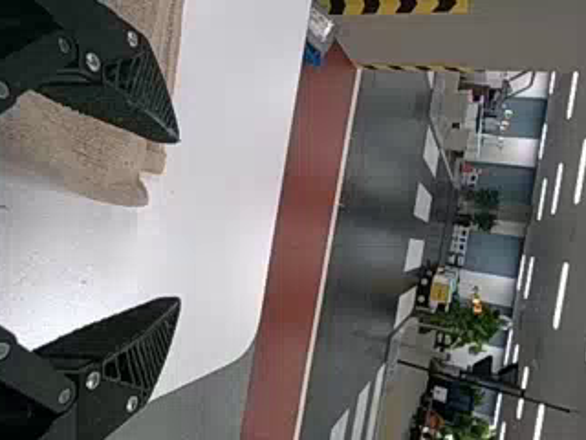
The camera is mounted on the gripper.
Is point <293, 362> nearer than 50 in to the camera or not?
No.
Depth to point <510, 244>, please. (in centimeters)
Roughly 1342.3 cm.
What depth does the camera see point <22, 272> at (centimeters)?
Roughly 21.0 cm.
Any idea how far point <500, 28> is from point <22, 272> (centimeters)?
Roughly 232.7 cm.
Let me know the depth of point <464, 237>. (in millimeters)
Roughly 13886 mm.
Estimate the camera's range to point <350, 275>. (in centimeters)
Roughly 368.2 cm.
